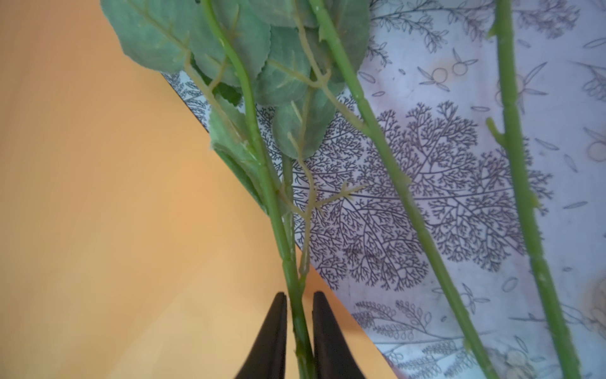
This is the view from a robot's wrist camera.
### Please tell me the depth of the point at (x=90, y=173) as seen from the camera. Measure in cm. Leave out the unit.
12

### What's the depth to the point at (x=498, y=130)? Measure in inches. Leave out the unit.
4

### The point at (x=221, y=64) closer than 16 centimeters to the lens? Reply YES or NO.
YES

